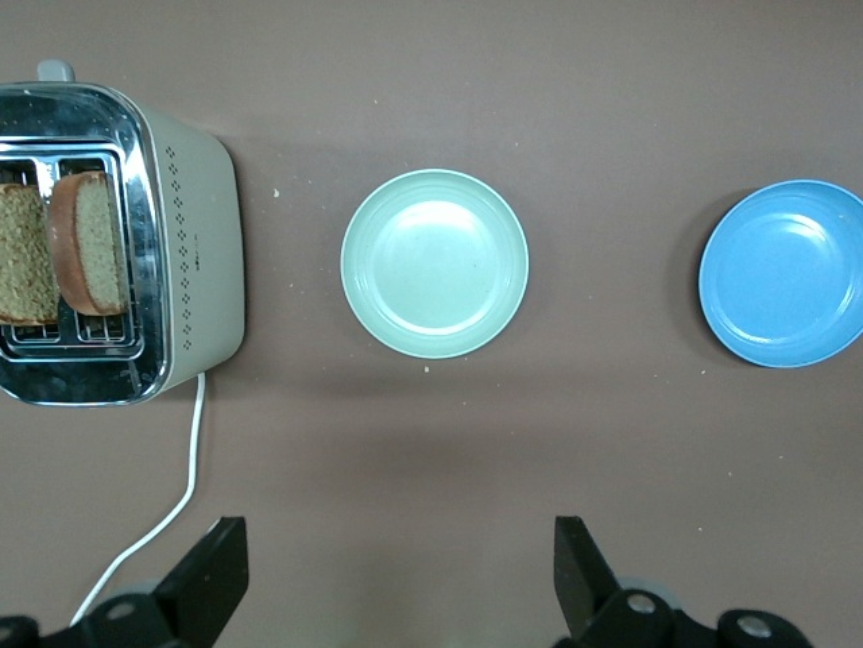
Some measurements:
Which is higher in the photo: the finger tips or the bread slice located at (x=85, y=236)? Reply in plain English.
In the photo, the bread slice located at (x=85, y=236) appears higher than the finger tips.
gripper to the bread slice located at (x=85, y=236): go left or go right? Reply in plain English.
With respect to the fingers, the bread slice located at (x=85, y=236) is located on the left.
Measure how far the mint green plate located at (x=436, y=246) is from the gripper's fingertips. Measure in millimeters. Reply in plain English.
Measured at the fingertips, my distance to the mint green plate located at (x=436, y=246) is 427mm.
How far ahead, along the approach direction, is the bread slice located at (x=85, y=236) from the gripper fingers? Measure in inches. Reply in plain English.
The gripper's remaining advance to be level with the bread slice located at (x=85, y=236) is 8.2in.
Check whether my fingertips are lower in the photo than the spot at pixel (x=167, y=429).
Yes.
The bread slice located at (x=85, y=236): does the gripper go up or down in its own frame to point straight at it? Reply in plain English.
In the gripper's frame, the vertical direction toward the bread slice located at (x=85, y=236) is up.
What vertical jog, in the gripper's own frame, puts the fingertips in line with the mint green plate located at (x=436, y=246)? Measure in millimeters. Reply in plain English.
The TCP, moving up or down in the gripper frame to center on the mint green plate located at (x=436, y=246), needs to go 116mm up.
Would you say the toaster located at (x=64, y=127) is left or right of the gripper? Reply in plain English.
To bring the tool in line with the toaster located at (x=64, y=127), nudge it left.
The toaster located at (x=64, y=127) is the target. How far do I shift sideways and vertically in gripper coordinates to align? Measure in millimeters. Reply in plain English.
In the end effector's frame, pointing the fingers straight at the toaster located at (x=64, y=127) calls for a shift of 265mm left and 192mm up.
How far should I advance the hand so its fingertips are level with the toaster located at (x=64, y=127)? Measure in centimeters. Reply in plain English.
For the fingertips to be even with the toaster located at (x=64, y=127), the arm must advance 23.6cm.
